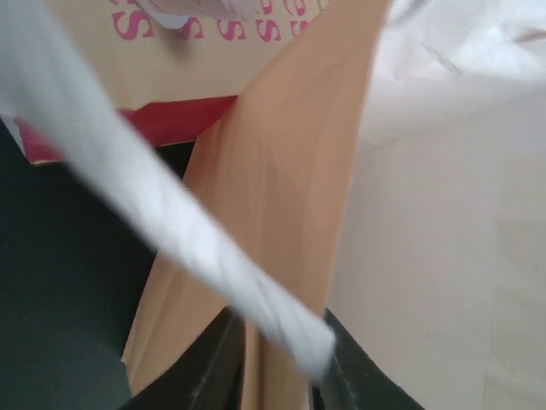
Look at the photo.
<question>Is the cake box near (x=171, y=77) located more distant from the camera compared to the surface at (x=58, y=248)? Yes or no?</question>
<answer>No.</answer>
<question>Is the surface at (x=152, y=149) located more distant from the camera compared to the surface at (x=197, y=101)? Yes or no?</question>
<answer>Yes.</answer>
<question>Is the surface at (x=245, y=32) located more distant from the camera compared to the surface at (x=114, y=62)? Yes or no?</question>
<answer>Yes.</answer>
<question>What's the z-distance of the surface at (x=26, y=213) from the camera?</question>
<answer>9.9 inches.</answer>
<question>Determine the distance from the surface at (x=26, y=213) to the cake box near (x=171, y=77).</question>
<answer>6.2 inches.</answer>
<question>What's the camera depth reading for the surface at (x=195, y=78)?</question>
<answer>8.6 inches.</answer>
